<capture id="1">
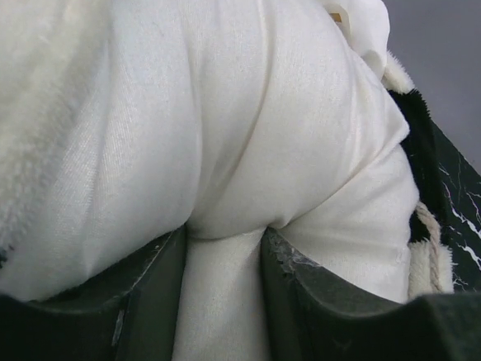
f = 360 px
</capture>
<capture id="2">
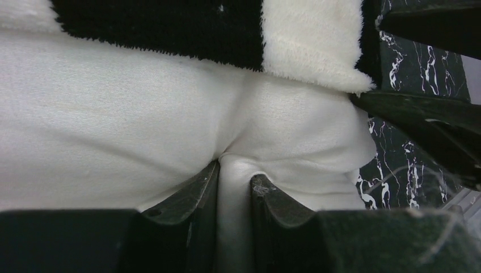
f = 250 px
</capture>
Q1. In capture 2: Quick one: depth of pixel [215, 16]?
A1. 8.2 cm

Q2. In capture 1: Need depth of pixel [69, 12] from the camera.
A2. 7.3 cm

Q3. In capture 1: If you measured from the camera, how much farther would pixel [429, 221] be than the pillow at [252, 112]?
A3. 4.4 cm

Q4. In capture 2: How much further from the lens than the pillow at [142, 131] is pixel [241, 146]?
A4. 2.3 cm

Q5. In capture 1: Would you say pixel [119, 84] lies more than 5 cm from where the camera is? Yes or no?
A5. yes

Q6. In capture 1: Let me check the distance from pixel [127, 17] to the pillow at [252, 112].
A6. 4.4 cm

